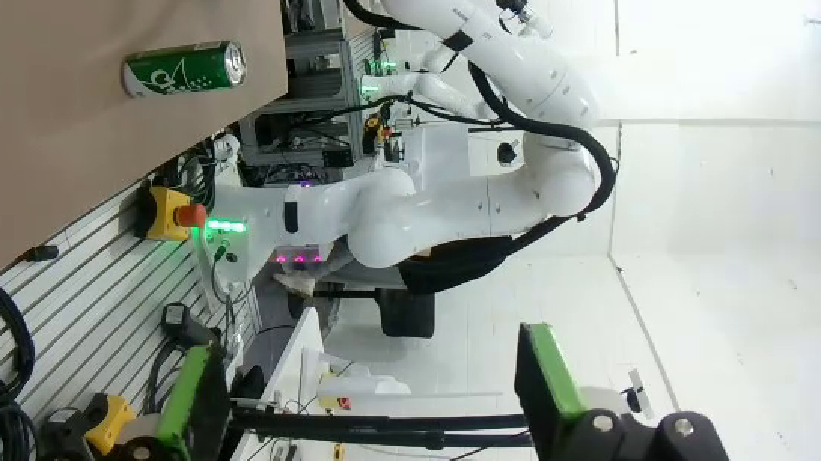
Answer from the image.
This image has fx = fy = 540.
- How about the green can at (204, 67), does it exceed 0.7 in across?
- yep
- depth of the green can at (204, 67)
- 54.5 cm
